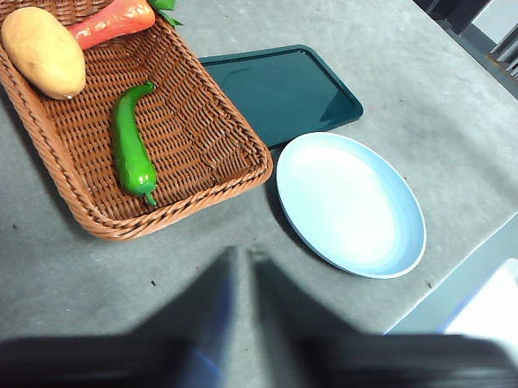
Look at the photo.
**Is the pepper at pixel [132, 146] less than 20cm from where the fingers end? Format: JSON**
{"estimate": false}

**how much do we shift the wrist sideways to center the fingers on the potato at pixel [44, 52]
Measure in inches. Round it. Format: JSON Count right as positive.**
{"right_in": -7}

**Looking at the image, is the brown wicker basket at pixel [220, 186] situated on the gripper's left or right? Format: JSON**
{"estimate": "left"}

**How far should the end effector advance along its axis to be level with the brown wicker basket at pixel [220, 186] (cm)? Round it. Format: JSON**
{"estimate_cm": 21}

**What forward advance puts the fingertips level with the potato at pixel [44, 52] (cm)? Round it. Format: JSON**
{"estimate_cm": 26}

